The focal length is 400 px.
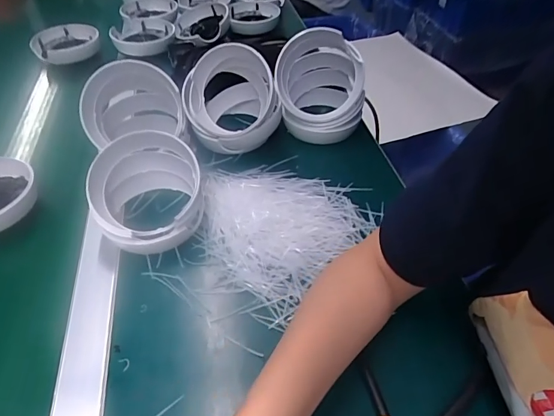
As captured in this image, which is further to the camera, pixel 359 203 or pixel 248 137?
pixel 248 137

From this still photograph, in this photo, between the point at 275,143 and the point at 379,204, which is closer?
the point at 379,204

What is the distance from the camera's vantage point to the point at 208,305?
15.38 inches

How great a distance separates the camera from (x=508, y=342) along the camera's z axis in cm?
26.0

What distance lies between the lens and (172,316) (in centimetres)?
38.4

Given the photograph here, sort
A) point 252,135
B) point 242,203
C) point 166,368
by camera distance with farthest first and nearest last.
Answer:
point 252,135 > point 242,203 > point 166,368

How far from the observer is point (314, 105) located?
0.634 metres

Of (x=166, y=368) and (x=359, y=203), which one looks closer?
(x=166, y=368)

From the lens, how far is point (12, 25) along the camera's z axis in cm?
118.7

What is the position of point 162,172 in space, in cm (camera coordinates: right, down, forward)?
(-14.2, -4.3, 49.1)

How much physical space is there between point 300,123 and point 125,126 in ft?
0.862

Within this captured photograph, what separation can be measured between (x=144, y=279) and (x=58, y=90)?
23.23 inches

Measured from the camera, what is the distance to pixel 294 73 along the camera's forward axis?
0.596 metres

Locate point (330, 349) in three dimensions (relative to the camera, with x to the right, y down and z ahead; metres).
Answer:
(0.039, 0.103, 0.289)

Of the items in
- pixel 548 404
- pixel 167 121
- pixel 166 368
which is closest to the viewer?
pixel 548 404

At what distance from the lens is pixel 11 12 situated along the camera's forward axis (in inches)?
46.08

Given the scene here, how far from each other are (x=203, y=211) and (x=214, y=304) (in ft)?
0.406

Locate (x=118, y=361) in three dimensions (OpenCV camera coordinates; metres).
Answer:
(-0.139, 0.135, 0.350)

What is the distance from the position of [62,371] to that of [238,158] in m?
0.326

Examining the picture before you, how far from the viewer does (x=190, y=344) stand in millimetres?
362

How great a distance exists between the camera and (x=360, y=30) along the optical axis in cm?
126.9

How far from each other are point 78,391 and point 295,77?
19.63 inches

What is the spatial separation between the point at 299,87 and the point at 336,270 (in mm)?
366
